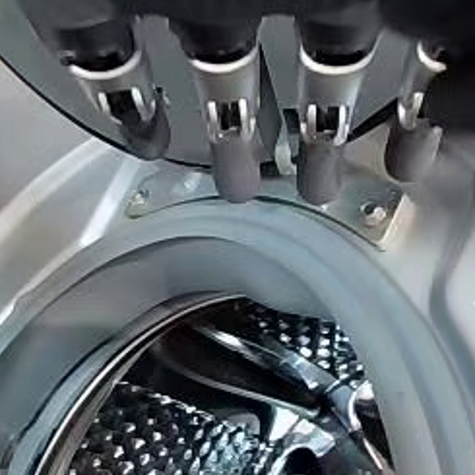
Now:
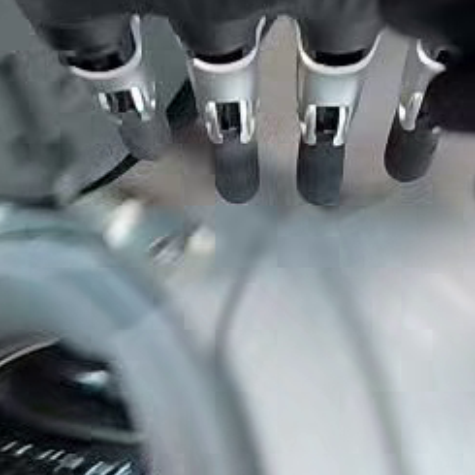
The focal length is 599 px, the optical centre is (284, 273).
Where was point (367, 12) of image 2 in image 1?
on the gripper
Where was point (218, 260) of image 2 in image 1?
[428, 224]
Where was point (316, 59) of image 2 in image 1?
on the gripper
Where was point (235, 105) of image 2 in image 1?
on the gripper
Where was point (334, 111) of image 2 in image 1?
on the gripper
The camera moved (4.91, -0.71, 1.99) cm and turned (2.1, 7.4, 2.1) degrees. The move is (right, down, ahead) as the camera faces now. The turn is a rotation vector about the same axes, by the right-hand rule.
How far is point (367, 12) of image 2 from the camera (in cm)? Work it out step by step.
In image 1: it moves with the camera, so can't triangulate
Depth ≈ 8.7 cm
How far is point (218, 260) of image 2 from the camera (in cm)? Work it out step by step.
In image 1: (428, 224)
Lens distortion: small
Corrected for the turn = (428, 224) rotated by (-2.1, -7.4, -2.1) degrees = (347, 243)
Parallax in x = 347 - 218 = 129 px
Pixels from centre = 347 - 284 = 63 px
Depth = (focal length * move right - pixels from centre * move ahead) / parallax = (599 * 4.91 - 63 * 1.99) / 129 = (2941.09 - 125.37) / 129 = 2815.72 / 129 = 21.8 cm
